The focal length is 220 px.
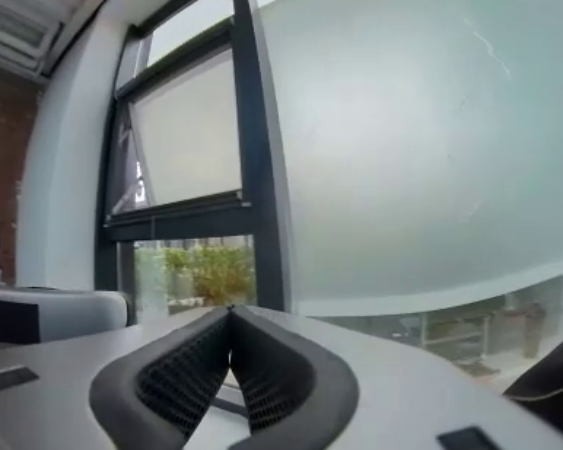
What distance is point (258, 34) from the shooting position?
0.692m

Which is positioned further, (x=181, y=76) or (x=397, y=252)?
(x=181, y=76)

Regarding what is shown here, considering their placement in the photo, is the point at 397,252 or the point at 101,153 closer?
the point at 397,252

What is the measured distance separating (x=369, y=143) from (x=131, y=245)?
1.180 m

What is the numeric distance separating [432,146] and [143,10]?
1881 millimetres

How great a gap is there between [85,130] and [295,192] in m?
1.142

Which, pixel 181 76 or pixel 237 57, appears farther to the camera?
pixel 181 76

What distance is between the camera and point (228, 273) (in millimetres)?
775

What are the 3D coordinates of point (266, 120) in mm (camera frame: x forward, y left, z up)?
(615, 38, 314)

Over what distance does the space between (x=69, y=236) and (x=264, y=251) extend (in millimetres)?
936

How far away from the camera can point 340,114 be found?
647 millimetres

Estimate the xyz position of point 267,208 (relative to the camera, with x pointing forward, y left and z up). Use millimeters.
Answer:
(596, 37, 43)

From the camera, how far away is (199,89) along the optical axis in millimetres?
888

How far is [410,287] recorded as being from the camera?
57.2 cm

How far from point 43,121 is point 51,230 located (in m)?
1.054

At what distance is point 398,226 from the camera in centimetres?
59.1

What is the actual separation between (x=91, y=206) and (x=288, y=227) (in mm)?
1000

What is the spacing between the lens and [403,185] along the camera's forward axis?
59.0 cm

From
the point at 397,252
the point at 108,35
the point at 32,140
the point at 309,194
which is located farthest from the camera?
the point at 32,140

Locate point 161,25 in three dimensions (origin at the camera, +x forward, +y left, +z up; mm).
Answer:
(1002, 780, 1392)

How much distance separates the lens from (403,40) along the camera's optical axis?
57.7 centimetres

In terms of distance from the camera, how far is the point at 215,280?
795 millimetres

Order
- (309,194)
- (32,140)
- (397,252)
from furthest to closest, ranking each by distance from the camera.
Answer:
(32,140) > (309,194) > (397,252)
